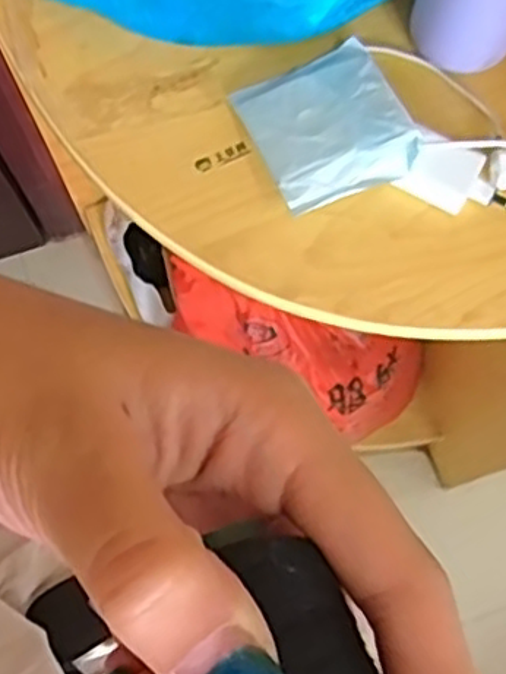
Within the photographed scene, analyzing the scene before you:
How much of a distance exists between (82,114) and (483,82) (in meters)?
0.306

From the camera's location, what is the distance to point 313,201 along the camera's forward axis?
585 millimetres

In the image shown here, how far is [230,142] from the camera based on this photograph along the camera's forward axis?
0.632 metres

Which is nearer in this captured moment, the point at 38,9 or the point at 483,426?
the point at 38,9

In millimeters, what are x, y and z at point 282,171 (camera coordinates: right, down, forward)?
(21, -116, 594)

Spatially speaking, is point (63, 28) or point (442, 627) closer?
point (442, 627)

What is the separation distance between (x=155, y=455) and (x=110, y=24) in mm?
566

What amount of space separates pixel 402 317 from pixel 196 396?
46.6cm

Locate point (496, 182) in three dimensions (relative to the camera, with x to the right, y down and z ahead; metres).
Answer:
(0.174, -0.112, 0.611)

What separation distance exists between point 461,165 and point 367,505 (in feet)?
1.625

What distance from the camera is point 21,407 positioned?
145 mm

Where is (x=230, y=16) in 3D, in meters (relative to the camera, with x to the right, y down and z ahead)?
(-0.017, -0.234, 0.613)

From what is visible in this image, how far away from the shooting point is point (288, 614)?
0.138 metres

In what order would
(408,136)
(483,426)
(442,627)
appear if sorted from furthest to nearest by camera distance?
(483,426)
(408,136)
(442,627)

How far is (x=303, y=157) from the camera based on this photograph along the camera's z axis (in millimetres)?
595

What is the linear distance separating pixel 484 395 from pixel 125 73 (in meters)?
0.589

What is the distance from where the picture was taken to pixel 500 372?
93.6cm

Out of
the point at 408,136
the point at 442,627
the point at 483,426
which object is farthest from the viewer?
the point at 483,426

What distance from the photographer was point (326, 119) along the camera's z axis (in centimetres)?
60.5

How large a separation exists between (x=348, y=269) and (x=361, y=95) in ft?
0.415

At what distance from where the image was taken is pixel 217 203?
0.627 m

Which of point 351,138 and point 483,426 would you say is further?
point 483,426

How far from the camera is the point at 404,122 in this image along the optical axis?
0.599 meters
